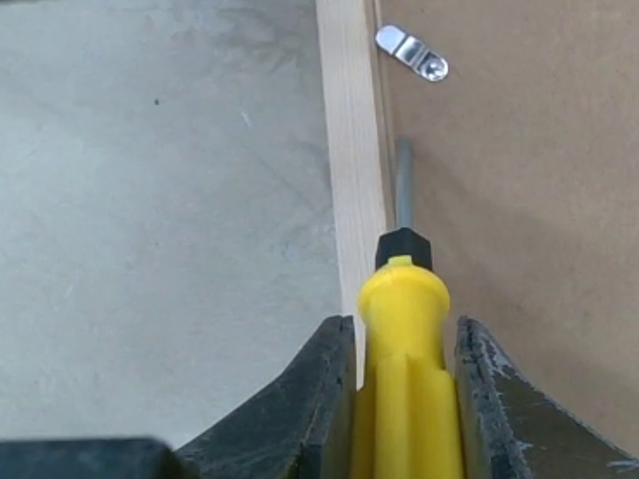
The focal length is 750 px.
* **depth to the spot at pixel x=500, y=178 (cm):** 20.1
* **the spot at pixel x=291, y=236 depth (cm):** 22.9
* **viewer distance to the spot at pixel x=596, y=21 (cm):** 19.7
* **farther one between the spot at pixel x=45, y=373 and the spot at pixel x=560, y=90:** spot at pixel x=45, y=373
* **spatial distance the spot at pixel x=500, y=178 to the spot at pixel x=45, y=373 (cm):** 15.5
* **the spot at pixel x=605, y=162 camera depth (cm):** 19.3
